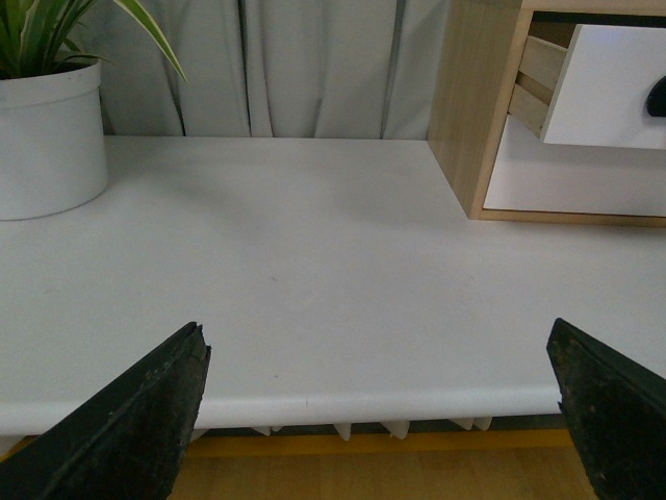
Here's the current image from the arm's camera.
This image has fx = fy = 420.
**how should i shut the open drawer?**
push its front gently and evenly

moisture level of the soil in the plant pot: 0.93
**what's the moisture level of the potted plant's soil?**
it's 0.93

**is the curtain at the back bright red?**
no, it's grey

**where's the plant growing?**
it's in a white pot on the left side of the white tabletop.

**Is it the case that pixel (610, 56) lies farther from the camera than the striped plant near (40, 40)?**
No.

